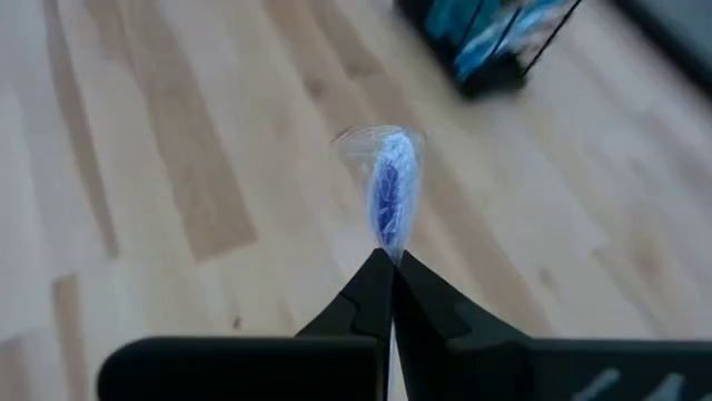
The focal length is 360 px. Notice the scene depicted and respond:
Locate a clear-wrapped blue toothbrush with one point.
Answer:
(388, 191)

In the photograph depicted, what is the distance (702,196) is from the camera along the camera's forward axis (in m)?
0.334

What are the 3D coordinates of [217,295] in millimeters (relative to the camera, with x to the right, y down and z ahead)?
(-94, 64, 246)

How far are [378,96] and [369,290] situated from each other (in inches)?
11.29

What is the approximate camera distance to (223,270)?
25.3 cm

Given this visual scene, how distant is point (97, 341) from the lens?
0.738 ft

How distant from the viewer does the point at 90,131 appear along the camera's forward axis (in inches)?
11.21

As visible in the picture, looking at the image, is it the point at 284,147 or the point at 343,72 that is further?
the point at 343,72

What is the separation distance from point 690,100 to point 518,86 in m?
0.199

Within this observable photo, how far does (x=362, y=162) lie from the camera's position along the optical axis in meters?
0.303

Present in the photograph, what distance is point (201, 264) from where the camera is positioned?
25.3 cm

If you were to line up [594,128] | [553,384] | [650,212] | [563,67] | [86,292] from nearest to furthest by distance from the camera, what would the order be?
1. [553,384]
2. [86,292]
3. [650,212]
4. [594,128]
5. [563,67]

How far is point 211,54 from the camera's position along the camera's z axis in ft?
1.094

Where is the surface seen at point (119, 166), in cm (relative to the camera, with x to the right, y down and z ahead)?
(-18.2, -2.7, 27.6)

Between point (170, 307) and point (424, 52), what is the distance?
12.70 inches

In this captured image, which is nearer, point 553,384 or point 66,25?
point 553,384

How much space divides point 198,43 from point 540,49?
0.323 metres

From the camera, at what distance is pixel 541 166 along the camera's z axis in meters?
0.326
